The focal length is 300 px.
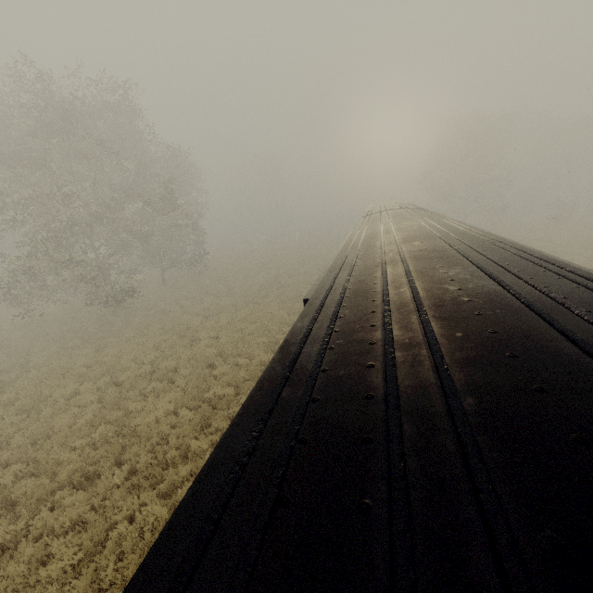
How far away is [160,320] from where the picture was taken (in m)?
20.0

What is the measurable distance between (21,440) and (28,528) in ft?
14.3

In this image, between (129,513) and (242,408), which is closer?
(242,408)

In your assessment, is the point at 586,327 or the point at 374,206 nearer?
the point at 586,327

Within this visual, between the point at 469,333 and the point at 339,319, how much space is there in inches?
47.6

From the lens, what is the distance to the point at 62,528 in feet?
23.2

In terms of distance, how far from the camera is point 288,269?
30.8 meters

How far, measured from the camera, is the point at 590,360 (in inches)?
66.7

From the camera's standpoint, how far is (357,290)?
3.79 meters

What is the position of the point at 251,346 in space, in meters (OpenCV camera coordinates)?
(-2.20, 2.47, 14.52)

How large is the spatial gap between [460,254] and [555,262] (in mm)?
1142

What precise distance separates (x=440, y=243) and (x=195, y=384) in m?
10.3

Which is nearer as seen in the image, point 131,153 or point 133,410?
point 133,410

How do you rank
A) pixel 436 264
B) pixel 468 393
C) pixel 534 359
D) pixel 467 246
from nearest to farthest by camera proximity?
pixel 468 393 < pixel 534 359 < pixel 436 264 < pixel 467 246

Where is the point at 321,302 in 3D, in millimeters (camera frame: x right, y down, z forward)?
(318, 75, 3703)

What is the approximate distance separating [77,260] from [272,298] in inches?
511

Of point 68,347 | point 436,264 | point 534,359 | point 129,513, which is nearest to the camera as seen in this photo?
point 534,359

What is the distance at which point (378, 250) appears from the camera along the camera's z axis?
19.4 ft

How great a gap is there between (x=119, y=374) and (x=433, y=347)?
14412mm
